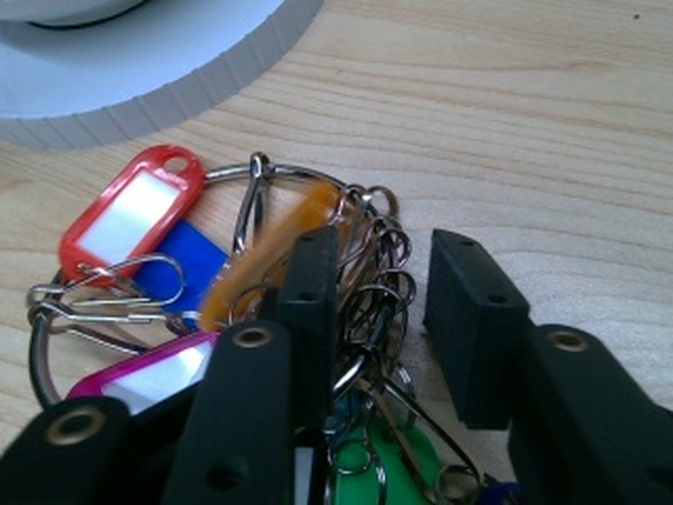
Prompt: Estimate depth: the white stand at (112, 72).
1) 26 centimetres
2) 8 centimetres
3) 15 centimetres
4) 5 centimetres
Response: 3)

Prompt: I'm trying to tell which is farther from the camera, the spot at (295, 34) or the spot at (223, 280).
1) the spot at (223, 280)
2) the spot at (295, 34)
Response: 2)

Prompt: Identify whichever of the spot at (657, 445) and the spot at (592, 297) lies farther from the camera.
1) the spot at (657, 445)
2) the spot at (592, 297)
Response: 2)

Prompt: Tell me the distance from the camera to the spot at (70, 280).
1) 12 centimetres
2) 28 centimetres
3) 19 centimetres
4) 43 centimetres
Response: 1)

Prompt: Please tell me the depth of the spot at (354, 72) as seen from the camera.
1) 42 centimetres
2) 25 centimetres
3) 9 centimetres
4) 15 centimetres
Response: 4)

Prompt: Tell me how far it is between the white stand at (112, 72) and the spot at (70, 280).
1) 2 centimetres
2) 7 centimetres
3) 4 centimetres
Response: 2)

Prompt: Between the spot at (223, 280) and the spot at (354, 72), how far is it?
1) 6 centimetres
2) 4 centimetres
3) 8 centimetres
4) 12 centimetres
Response: 3)

